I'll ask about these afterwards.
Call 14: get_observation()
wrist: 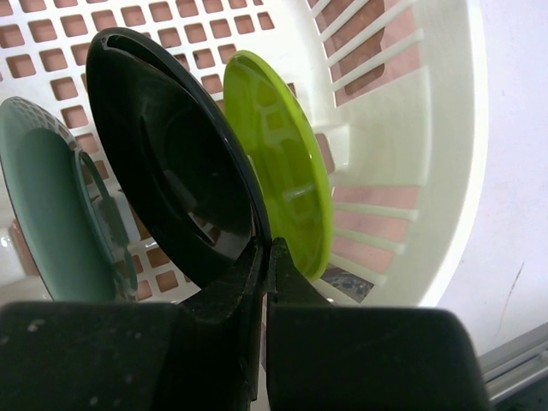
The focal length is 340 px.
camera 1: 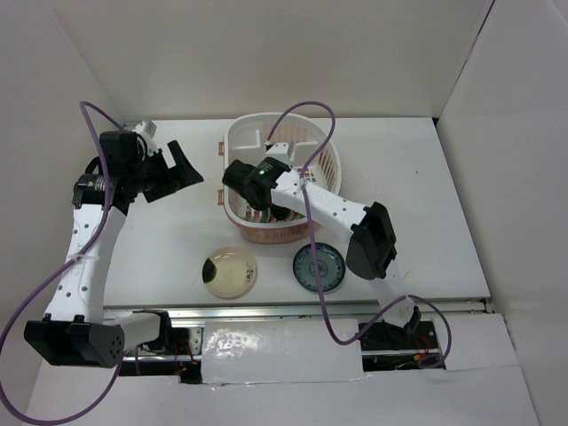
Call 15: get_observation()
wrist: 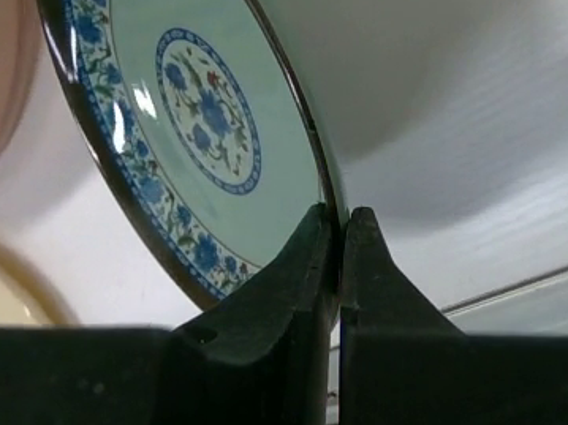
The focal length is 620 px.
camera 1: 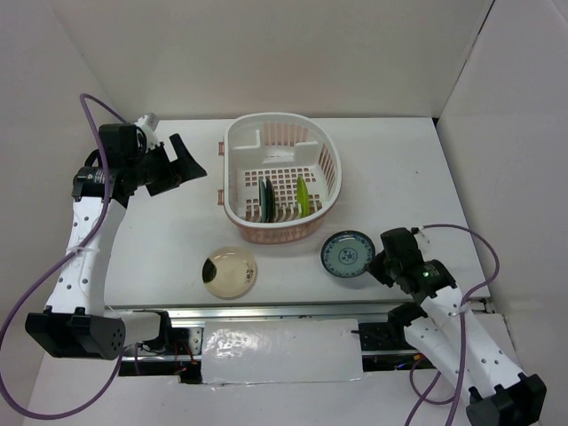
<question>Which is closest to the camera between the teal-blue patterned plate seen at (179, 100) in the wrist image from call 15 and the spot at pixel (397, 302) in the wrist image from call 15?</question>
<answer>spot at pixel (397, 302) in the wrist image from call 15</answer>
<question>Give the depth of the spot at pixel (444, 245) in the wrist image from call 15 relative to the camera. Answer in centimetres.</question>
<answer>22.6</answer>
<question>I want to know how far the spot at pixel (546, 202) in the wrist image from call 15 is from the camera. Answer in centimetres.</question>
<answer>19.5</answer>
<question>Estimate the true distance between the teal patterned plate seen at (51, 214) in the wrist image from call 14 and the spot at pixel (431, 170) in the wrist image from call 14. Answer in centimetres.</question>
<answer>19.2</answer>
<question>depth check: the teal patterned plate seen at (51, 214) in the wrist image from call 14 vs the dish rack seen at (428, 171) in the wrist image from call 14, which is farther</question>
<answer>dish rack</answer>
